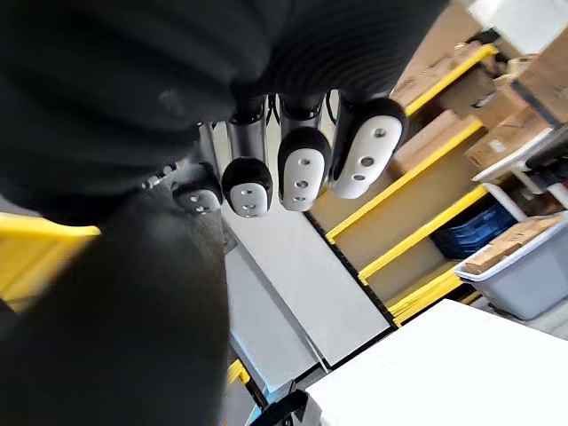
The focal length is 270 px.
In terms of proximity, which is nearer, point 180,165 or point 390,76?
point 390,76

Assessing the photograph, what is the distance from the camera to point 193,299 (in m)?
0.07

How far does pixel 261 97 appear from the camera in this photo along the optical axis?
0.09 m

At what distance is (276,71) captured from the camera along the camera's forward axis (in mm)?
64

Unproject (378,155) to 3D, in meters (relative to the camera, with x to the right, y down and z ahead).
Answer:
(0.035, -0.023, 0.092)

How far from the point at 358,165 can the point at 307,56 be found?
1.83 inches

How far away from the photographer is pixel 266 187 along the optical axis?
0.347ft

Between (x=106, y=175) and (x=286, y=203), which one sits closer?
(x=106, y=175)

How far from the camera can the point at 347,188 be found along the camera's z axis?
11.0 cm

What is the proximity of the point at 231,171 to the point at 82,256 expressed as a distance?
5.6 cm

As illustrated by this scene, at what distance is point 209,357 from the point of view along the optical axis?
63 mm

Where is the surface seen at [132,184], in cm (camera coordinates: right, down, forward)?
(-3.6, -1.0, 6.7)

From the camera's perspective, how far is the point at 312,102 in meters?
0.09

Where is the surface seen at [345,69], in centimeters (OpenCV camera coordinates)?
(1.7, -3.7, 6.4)

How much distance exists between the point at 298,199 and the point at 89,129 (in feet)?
0.27

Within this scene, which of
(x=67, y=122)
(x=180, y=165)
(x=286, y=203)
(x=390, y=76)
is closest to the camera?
(x=67, y=122)

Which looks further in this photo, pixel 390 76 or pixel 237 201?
pixel 237 201

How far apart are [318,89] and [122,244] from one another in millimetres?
63

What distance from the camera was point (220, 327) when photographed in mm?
71

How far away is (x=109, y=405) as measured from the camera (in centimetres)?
4.6

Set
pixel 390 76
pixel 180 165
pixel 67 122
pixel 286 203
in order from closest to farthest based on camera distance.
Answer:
pixel 67 122
pixel 390 76
pixel 180 165
pixel 286 203

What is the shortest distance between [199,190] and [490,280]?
1.53m

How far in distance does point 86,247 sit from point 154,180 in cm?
3.1
